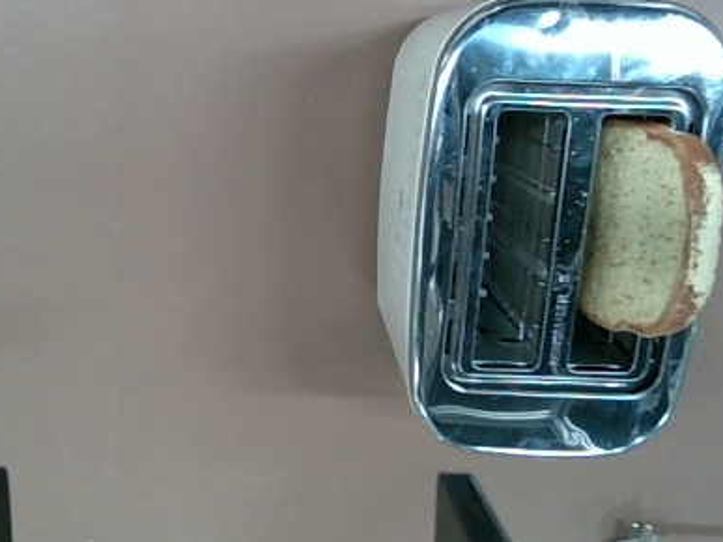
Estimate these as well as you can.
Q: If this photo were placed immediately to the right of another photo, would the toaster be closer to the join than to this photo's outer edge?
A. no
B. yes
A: A.
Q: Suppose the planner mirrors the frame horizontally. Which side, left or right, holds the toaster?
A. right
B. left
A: B.
